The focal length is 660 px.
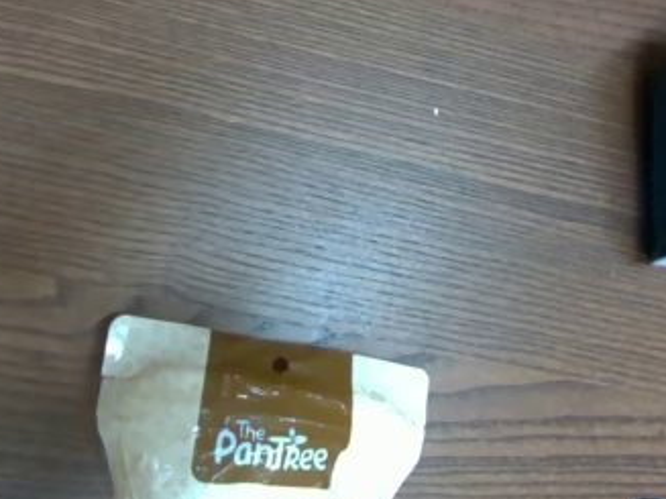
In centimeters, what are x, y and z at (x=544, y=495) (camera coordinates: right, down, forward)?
(11.2, 13.1, 34.7)

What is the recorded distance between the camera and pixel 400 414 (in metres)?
0.31

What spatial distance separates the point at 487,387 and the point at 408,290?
0.218ft

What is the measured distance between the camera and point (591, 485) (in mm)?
354

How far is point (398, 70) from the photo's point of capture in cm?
33.7

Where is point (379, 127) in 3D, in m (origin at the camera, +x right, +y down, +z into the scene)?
(0.023, -0.060, 0.334)

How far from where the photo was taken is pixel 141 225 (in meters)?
0.31

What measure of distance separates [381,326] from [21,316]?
0.17m

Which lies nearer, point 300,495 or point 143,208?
point 300,495

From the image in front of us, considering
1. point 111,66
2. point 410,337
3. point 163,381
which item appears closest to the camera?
point 163,381

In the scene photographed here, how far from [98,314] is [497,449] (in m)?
0.21

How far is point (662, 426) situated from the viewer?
14.34 inches

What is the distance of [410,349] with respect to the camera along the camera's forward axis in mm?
333

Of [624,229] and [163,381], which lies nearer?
[163,381]

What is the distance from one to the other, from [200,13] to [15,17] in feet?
0.27

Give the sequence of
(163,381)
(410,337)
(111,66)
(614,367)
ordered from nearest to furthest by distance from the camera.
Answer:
(163,381) < (111,66) < (410,337) < (614,367)

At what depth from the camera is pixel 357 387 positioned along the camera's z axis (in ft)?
1.01

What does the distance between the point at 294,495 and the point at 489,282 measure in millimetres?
146

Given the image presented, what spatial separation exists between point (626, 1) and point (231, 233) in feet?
0.80

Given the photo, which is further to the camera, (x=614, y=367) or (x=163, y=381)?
(x=614, y=367)

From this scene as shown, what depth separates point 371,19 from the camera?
0.34 metres

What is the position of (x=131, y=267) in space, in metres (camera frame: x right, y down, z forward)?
(-0.094, 0.009, 0.304)

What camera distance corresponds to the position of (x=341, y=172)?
329mm
